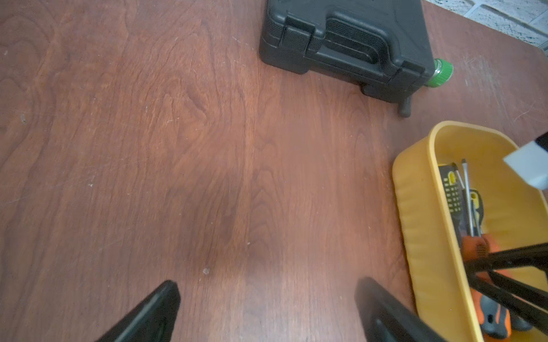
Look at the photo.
Prompt: What's nearer the fingertips, the black tool case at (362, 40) or the yellow storage box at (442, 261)? Return JSON.
Response: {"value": "yellow storage box"}

